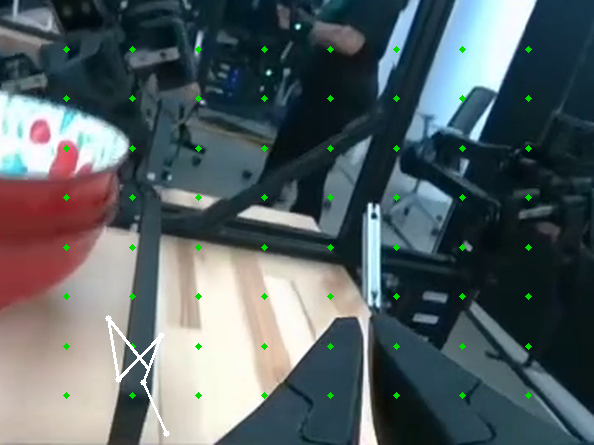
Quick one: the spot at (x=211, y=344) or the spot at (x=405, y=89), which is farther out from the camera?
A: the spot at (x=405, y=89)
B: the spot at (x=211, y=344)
A: the spot at (x=405, y=89)
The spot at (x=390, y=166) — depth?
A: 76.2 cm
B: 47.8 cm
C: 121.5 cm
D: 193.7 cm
A: 76.2 cm
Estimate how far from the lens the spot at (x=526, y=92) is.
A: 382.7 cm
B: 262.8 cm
B: 262.8 cm
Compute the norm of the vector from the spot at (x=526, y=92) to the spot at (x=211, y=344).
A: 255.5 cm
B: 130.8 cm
A: 255.5 cm
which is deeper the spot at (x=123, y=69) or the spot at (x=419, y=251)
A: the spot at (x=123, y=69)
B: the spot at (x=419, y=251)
B: the spot at (x=419, y=251)
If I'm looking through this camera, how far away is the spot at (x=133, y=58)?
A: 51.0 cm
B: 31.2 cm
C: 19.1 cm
A: 51.0 cm
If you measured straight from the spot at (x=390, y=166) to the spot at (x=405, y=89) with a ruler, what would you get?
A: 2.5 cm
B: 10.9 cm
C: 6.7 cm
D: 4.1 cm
B: 10.9 cm
